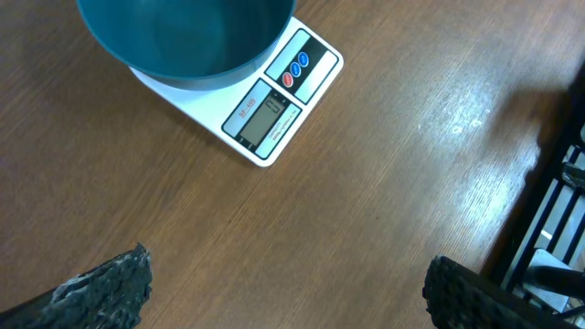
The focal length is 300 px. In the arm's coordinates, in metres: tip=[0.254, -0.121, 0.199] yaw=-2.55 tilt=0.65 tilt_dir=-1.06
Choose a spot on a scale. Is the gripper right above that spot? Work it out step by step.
Scale: pixel (252, 112)
Spot straight below the gripper: (278, 236)
Error right in the picture ≈ -0.030 m
Error up in the picture ≈ 0.122 m
Picture right, in the arm's axes = (cos(yaw), sin(yaw)) = (cos(-2.55), sin(-2.55)) = (-0.830, -0.558)
Picture up, in the arm's axes = (-sin(yaw), cos(yaw)) = (0.558, -0.830)
Move = error right × picture right + error up × picture up = -0.030 × (-0.830, -0.558) + 0.122 × (0.558, -0.830) = (0.093, -0.085) m
Goal = tip + move = (0.254, -0.121) + (0.093, -0.085) = (0.347, -0.206) m
Length of the move = √(0.093² + (-0.085)²) = 0.126 m
Lined up (within 0.02 m)? 0.126 ≥ 0.02, so no
